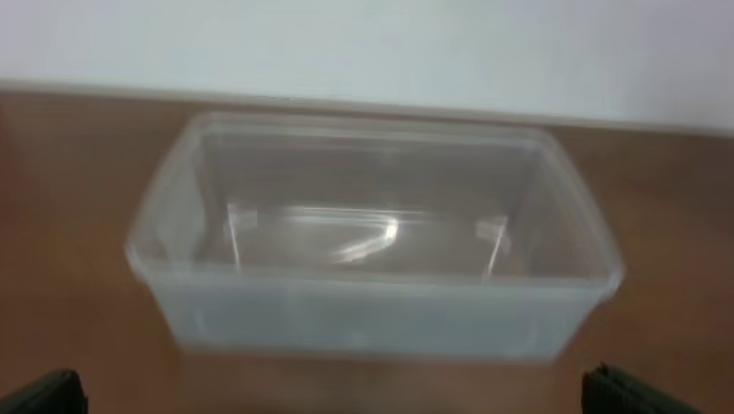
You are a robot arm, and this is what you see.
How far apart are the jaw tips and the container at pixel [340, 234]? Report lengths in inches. 14.4 inches
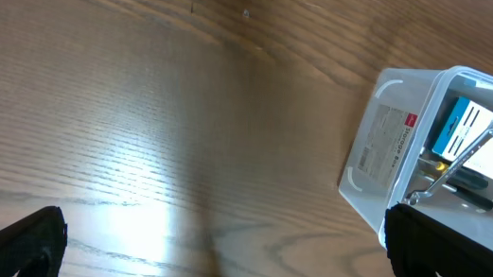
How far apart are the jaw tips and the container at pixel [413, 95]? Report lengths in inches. 10.6 inches
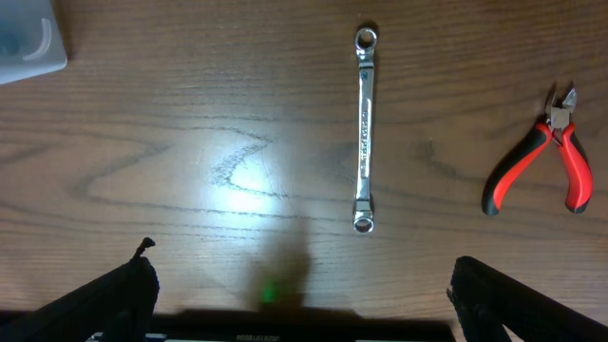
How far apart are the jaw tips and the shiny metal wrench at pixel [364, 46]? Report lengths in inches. 7.1 inches
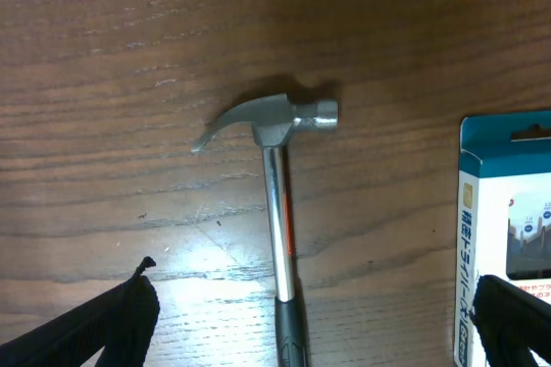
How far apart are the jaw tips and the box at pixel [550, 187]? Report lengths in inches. 4.9 inches
